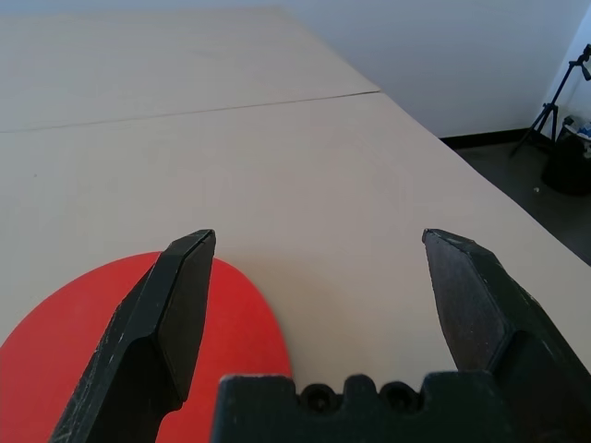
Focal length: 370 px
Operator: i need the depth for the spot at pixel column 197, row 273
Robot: It's roughly 10.4 cm from the lens.
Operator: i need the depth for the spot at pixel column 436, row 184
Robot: It's roughly 31.6 cm from the lens.
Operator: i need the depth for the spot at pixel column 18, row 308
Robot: It's roughly 21.5 cm from the lens.
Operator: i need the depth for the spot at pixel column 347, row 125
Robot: It's roughly 40.5 cm from the lens.
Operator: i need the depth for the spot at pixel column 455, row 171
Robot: It's roughly 33.3 cm from the lens.
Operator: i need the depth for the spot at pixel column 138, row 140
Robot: It's roughly 37.3 cm from the lens.
